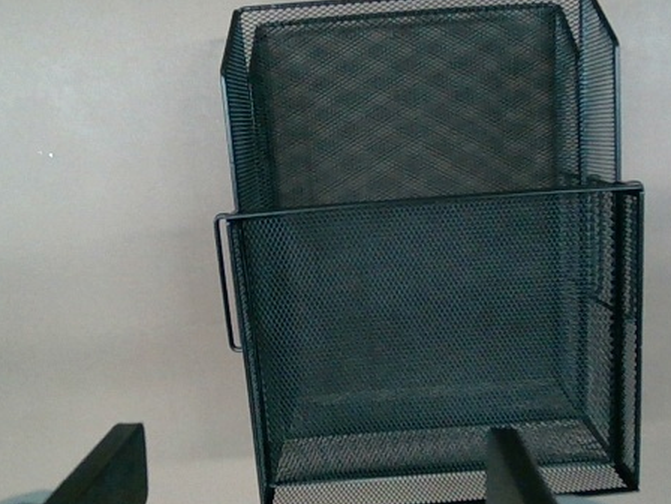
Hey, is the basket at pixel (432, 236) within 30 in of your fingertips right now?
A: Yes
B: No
A
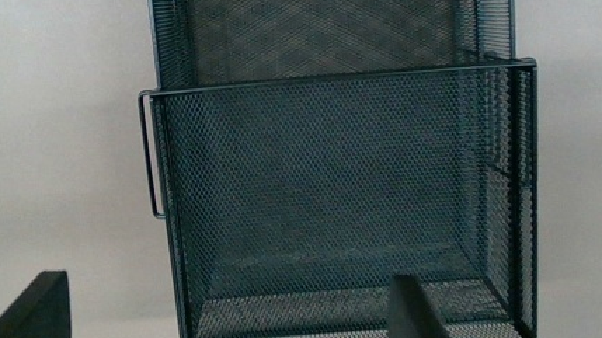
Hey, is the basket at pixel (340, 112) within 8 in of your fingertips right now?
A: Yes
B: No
B
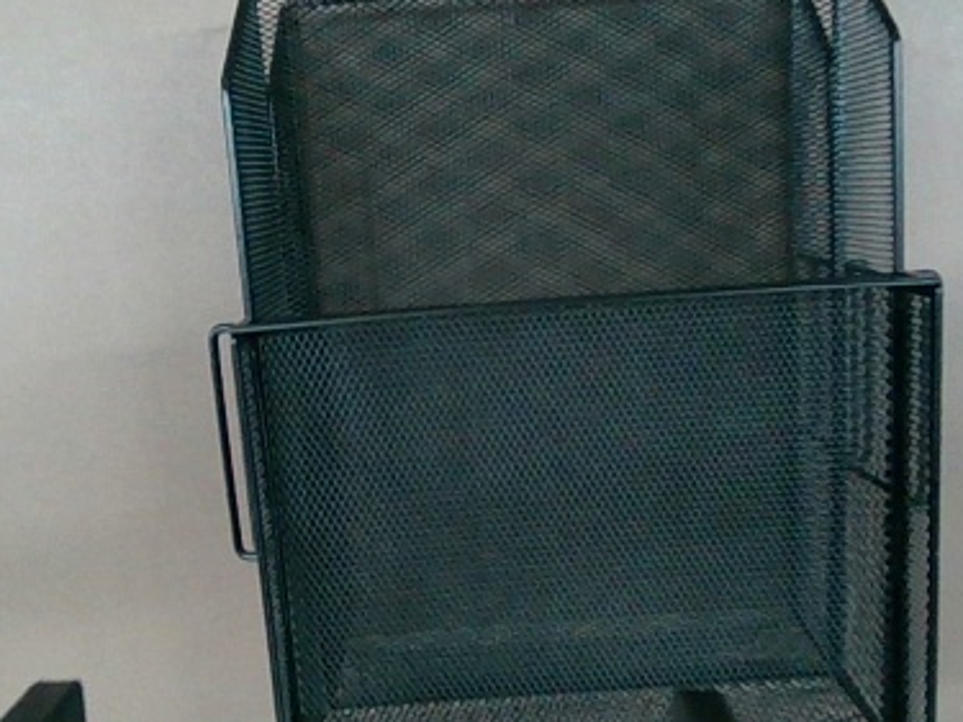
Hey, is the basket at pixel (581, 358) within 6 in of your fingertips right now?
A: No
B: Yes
A
